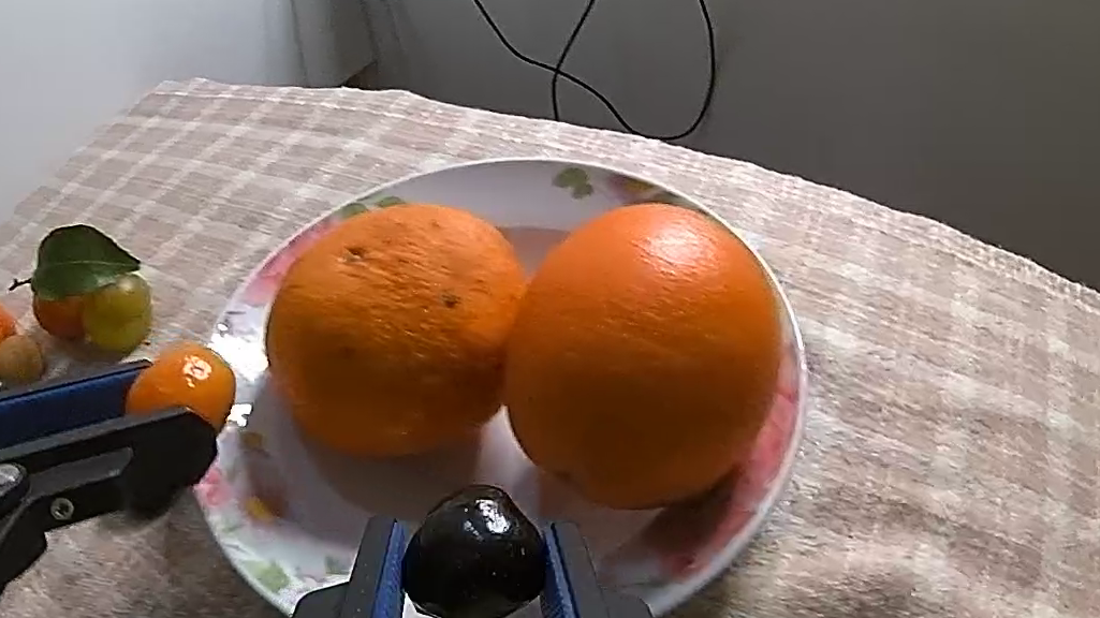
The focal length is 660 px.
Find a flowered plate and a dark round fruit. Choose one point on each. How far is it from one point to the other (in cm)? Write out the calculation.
Flowered plate: pixel (290, 505), depth ≈ 17.3 cm
Dark round fruit: pixel (474, 558), depth ≈ 11.0 cm
Difference in the image plane ≈ 4.9 cm
Depth difference = 17.3 - 11.0 = 6.3 cm
Distance = √(difference in the image plane² + depth difference²) = √(4.9² + 6.3²) = 8.0 cm
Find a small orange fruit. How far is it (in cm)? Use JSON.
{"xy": [189, 374], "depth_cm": 14.2}
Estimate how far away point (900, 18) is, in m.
0.37
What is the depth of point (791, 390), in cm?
15.5
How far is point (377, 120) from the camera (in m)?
0.34
